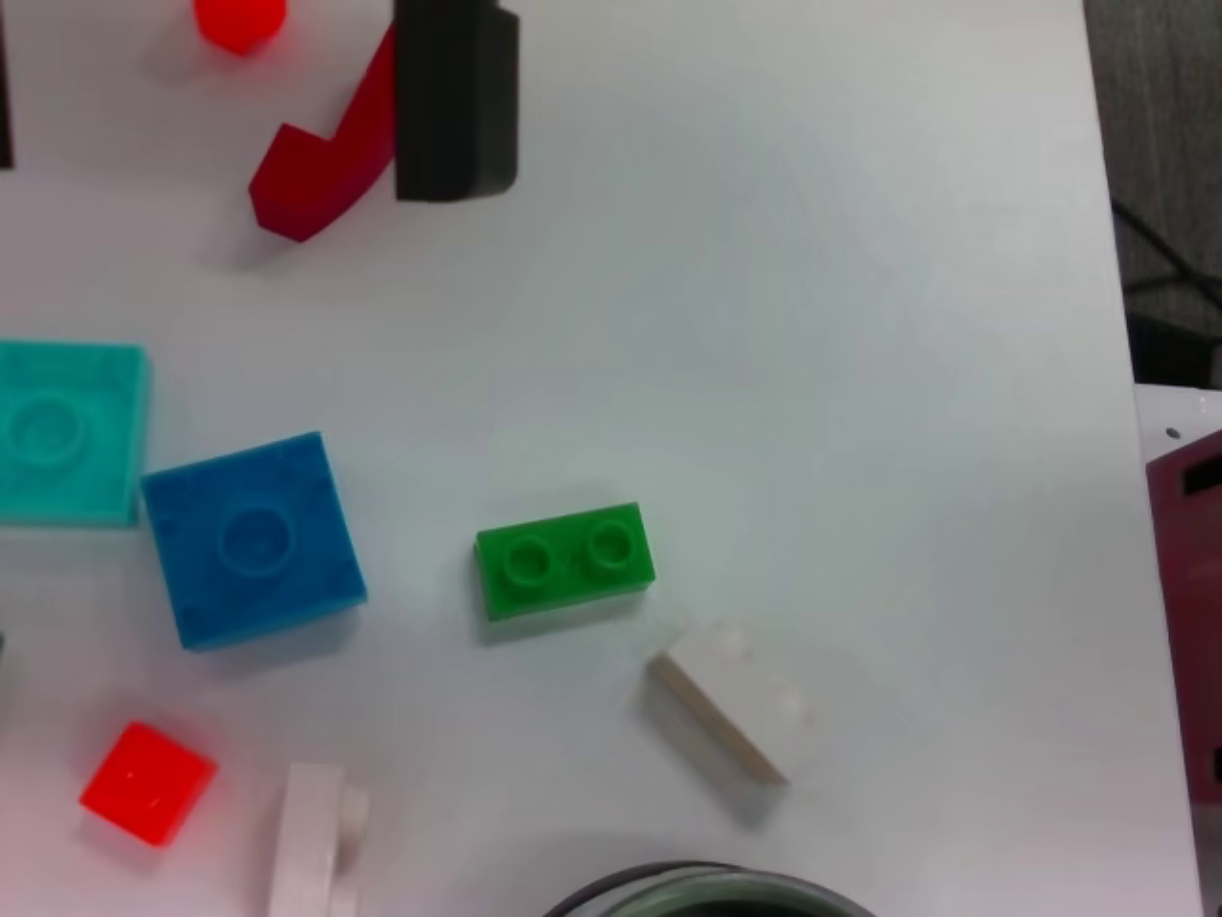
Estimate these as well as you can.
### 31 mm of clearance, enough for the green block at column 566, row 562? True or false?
True.

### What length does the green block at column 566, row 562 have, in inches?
1.2 in.

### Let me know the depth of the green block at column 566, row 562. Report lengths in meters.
0.214 m.

